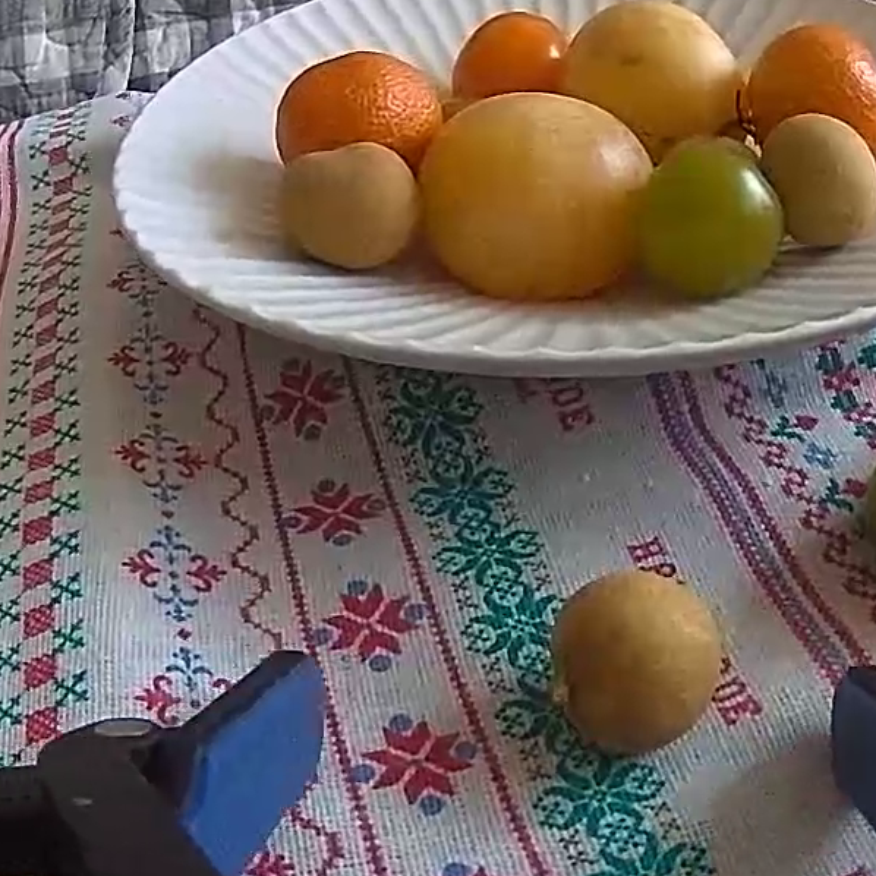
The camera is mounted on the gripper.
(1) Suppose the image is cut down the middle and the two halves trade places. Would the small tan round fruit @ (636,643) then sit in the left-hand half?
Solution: yes
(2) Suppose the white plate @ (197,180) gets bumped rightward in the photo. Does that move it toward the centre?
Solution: yes
